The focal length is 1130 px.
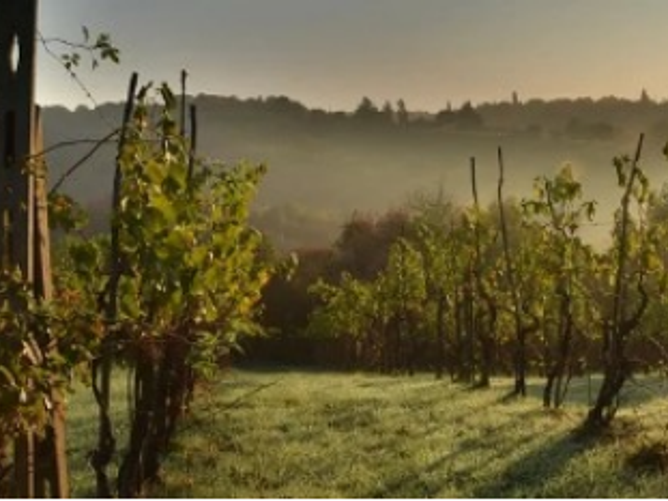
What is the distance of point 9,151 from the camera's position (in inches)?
220

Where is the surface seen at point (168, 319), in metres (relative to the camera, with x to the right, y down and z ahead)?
(-1.42, 0.59, 9.90)

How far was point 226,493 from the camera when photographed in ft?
44.7

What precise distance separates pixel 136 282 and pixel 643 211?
1202cm

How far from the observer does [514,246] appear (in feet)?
236

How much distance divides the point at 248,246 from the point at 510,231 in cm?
6518

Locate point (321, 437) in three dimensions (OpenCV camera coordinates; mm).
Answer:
(-198, 2966, 18012)

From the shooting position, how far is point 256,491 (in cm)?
1372

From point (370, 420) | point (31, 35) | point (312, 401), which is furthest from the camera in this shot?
point (312, 401)

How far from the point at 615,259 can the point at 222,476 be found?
12102 mm

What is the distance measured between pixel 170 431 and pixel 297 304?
60.7m

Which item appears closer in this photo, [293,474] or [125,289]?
[125,289]

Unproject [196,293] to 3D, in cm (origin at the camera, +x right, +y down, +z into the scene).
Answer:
(-116, 37, 972)

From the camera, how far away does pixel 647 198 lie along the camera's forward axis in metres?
19.3

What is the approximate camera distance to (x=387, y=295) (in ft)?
159

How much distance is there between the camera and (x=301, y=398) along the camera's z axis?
25316 mm

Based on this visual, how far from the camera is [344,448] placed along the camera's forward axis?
1680cm

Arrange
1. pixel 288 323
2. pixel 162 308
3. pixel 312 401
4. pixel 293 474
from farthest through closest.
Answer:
pixel 288 323
pixel 312 401
pixel 293 474
pixel 162 308

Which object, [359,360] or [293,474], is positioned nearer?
[293,474]

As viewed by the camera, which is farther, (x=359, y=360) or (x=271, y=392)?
(x=359, y=360)

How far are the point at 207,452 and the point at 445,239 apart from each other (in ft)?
80.6

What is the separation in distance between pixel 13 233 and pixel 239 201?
5265 mm

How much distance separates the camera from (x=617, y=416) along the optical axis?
20.7m
